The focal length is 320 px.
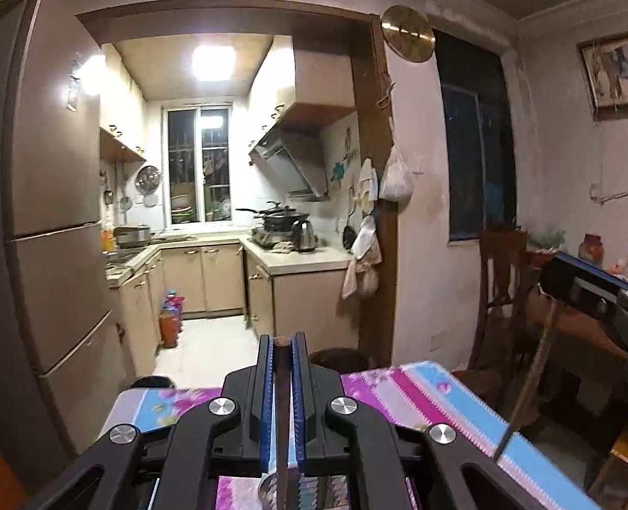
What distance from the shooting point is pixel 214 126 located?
328.2 cm

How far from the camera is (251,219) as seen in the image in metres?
3.394

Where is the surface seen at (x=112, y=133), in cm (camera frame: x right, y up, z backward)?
(-131.3, 81.8, -173.3)

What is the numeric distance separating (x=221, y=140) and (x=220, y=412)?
3.654 metres

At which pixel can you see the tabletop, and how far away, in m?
(450, 405), 0.583 m

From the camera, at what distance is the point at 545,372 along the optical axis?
145.9 centimetres

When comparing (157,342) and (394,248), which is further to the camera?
(157,342)

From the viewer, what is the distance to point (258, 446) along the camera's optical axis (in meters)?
0.068

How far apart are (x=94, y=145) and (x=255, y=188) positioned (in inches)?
98.70

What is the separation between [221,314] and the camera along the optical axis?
3.086m

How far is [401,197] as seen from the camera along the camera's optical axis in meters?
1.482

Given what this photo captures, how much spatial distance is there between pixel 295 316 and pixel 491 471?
5.720 feet

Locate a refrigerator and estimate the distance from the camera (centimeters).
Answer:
(34, 195), 57.3 centimeters

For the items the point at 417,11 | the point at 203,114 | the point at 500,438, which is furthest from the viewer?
the point at 203,114

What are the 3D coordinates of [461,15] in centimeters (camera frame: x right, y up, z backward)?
(103.0, 157.5, -155.0)

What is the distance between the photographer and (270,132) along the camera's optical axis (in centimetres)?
226.3

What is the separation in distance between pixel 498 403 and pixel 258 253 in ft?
5.735

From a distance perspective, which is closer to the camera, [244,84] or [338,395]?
[338,395]

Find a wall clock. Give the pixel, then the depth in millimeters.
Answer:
[408, 33], 1415 millimeters

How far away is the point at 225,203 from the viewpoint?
344.8 cm

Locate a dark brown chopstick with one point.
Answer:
(281, 426)
